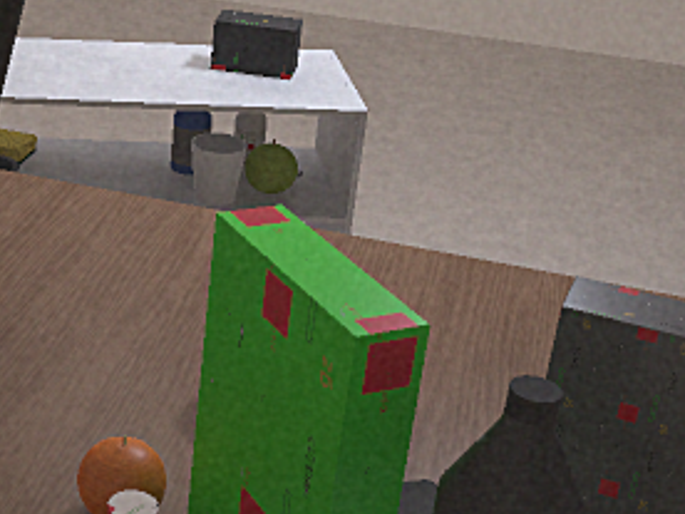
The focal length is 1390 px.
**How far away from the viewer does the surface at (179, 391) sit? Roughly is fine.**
That's 137 centimetres.

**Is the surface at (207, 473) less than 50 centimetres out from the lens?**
no

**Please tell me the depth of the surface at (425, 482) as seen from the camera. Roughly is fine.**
The camera is 128 centimetres from the surface at (425, 482).

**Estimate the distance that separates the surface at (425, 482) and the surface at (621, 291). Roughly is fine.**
~36 centimetres

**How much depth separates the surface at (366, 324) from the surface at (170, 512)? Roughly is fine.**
Something like 28 centimetres.

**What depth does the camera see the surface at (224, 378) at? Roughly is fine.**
It's roughly 107 centimetres from the lens.

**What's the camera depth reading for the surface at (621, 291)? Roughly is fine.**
Close to 99 centimetres.

